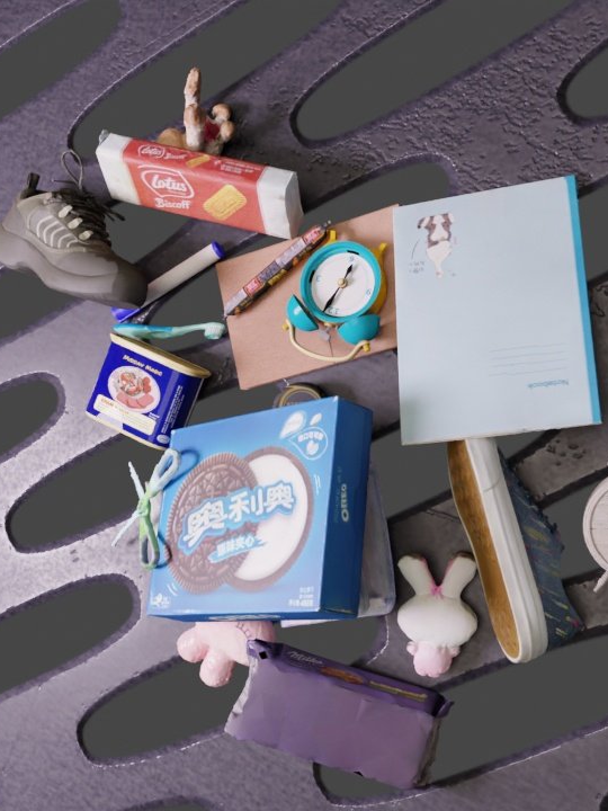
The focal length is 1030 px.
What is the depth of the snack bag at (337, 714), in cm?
98.8
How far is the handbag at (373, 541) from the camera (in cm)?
102.2
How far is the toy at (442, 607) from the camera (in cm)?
98.8
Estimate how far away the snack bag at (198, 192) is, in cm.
108.3
